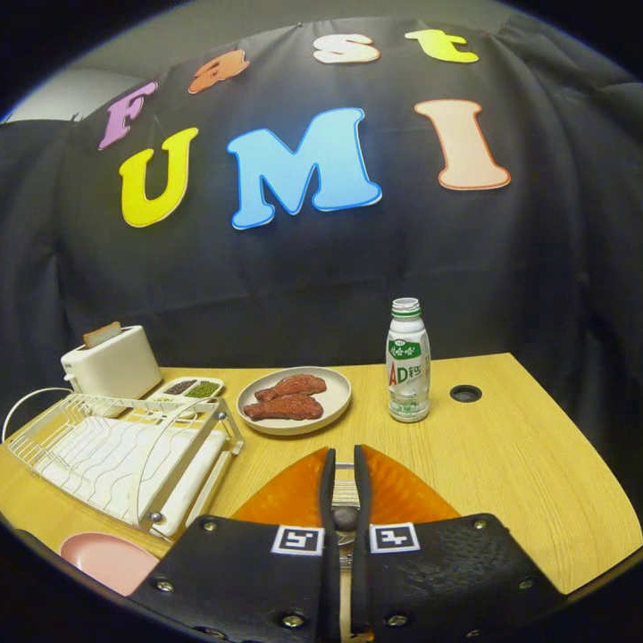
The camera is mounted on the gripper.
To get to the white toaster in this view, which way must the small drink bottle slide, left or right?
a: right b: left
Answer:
b
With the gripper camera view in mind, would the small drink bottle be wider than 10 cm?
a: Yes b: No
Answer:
b
